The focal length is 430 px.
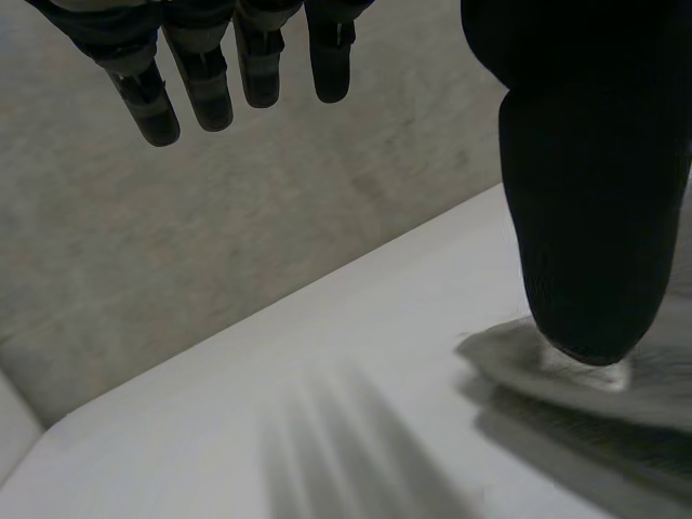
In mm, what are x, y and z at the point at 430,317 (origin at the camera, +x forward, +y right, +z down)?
(405, 80, 52)

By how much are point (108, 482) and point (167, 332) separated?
292 millimetres

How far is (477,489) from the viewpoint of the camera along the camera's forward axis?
0.704 feet

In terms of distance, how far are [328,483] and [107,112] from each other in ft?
1.882

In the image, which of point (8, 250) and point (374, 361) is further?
point (8, 250)

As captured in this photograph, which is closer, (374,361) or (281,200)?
(374,361)

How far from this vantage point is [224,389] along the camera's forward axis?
1.505ft

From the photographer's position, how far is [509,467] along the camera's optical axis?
0.716 feet

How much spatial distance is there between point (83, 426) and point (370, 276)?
422 millimetres

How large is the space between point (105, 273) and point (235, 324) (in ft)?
0.663

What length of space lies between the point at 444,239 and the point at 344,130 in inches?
9.54

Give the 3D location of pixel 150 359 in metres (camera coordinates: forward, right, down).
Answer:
(0.648, -0.301, 0.148)

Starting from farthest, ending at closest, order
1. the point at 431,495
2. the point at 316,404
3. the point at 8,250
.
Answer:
the point at 8,250, the point at 316,404, the point at 431,495

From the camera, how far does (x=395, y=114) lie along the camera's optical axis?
0.700 m

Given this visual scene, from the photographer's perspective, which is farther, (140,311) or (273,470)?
(140,311)

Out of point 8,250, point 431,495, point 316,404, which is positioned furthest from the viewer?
point 8,250

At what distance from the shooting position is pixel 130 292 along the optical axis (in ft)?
2.059

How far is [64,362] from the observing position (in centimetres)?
61.5

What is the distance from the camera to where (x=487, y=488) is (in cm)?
21.3

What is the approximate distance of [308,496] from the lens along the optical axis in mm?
258

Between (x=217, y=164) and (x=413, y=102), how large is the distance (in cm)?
33.5

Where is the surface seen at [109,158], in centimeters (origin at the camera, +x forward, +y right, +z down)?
(59.5, -33.5, -14.8)

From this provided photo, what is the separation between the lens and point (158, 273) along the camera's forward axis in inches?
24.99
